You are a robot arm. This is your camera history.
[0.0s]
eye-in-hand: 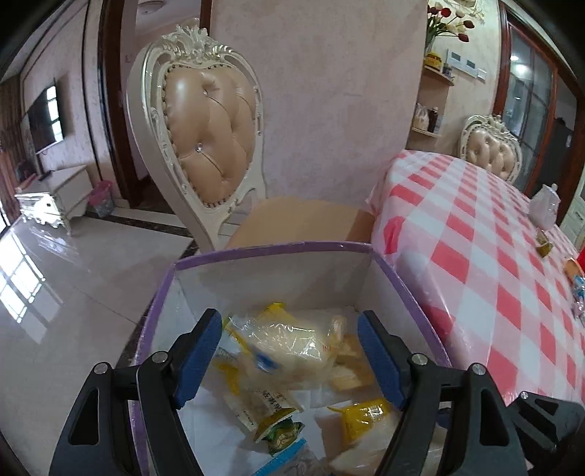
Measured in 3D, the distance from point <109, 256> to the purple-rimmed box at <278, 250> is 158.4 centimetres.
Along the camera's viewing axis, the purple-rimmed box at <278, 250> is 24.8 centimetres out.
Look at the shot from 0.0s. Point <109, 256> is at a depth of 122.3 centimetres.
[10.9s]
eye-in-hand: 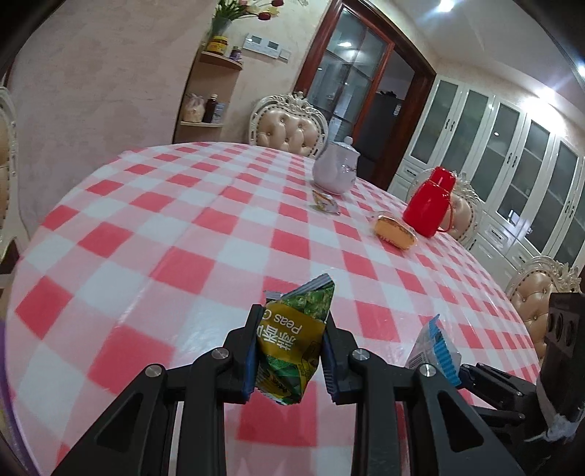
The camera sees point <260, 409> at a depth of 13.1 centimetres.
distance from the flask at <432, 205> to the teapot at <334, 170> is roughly 35.0 centimetres
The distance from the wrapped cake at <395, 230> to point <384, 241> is 3.5 centimetres.
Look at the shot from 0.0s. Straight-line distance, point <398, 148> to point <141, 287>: 156.6 centimetres.
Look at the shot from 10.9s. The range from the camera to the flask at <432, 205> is 61.3 centimetres.
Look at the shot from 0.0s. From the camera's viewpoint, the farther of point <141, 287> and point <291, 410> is point <141, 287>.
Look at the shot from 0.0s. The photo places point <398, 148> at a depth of 96.4 centimetres.
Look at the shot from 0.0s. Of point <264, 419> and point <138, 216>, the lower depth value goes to point <264, 419>.
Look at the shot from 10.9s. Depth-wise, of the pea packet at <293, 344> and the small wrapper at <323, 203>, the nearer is the pea packet.
